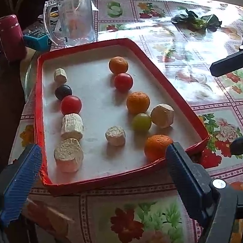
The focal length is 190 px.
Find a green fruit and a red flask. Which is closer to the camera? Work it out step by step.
Green fruit: at (141, 122), depth ≈ 24.1 cm
Red flask: at (10, 40), depth ≈ 47.6 cm
Depths: 24.1 < 47.6
Closer to the camera: green fruit
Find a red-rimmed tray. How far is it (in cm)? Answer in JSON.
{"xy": [184, 105], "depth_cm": 25.3}
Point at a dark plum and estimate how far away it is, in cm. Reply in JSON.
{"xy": [62, 91], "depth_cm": 30.3}
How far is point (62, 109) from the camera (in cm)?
27.2
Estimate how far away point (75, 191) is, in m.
0.188
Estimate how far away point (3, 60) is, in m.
0.534
